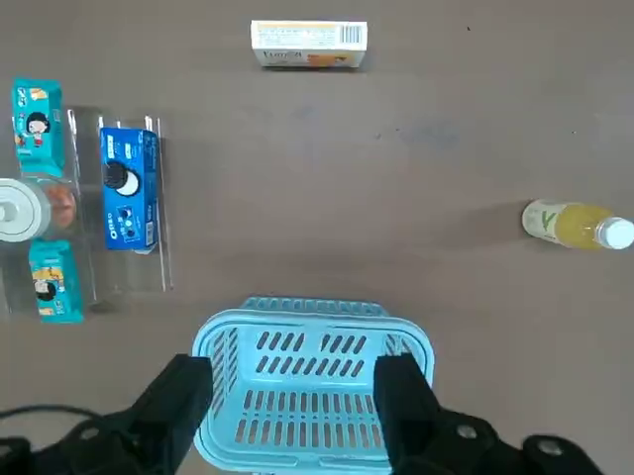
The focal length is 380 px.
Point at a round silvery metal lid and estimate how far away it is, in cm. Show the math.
Pixel: (15, 211)
Opposite edges: (26, 179), (26, 239)
Apparent size = 239 - 179 = 60 px
Actual size ≈ 7.5 cm
Depth = focal length * actual size / apparent size = 380 * 7.5 / 60 = 47.5 cm
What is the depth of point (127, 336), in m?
0.683
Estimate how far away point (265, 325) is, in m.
0.494
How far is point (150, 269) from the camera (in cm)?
66.2
